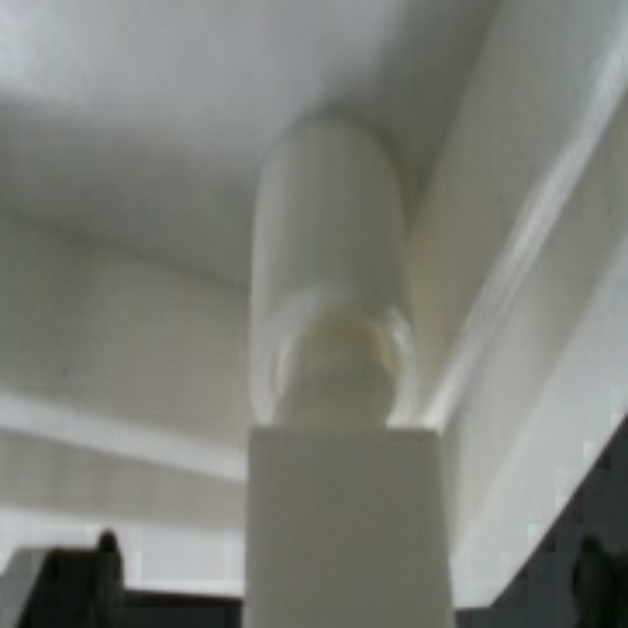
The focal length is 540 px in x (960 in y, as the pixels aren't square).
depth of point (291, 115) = 4.3 in
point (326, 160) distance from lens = 4.2 in
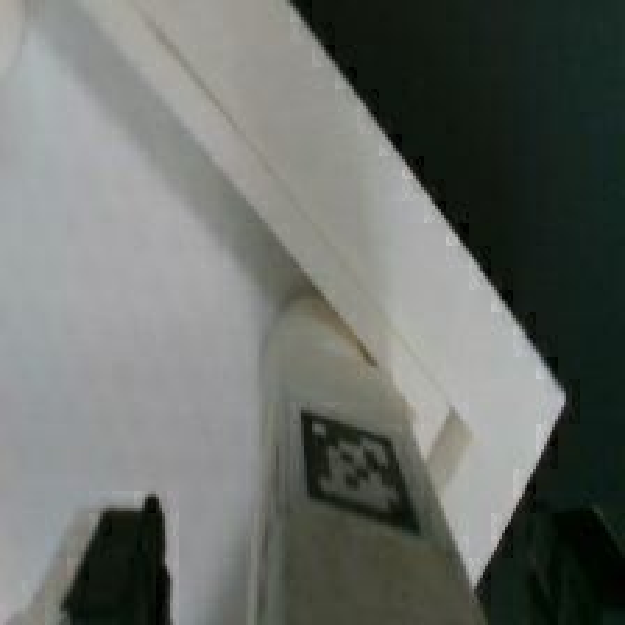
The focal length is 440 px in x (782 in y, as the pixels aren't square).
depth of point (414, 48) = 5.2 in
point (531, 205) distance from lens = 5.6 in
